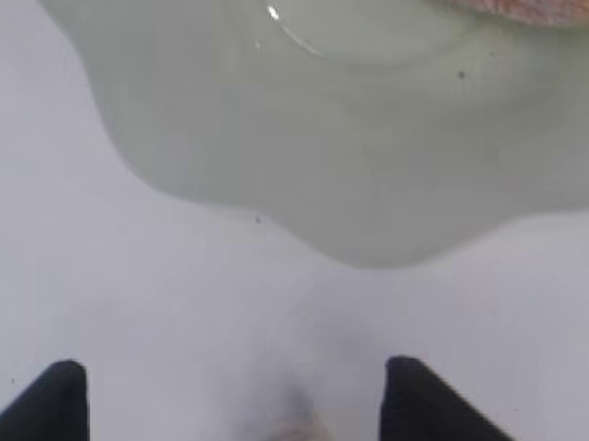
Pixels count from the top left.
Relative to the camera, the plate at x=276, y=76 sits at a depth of 255 mm.
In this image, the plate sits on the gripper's right.
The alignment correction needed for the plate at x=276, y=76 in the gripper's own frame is 16 mm right and 30 mm up.
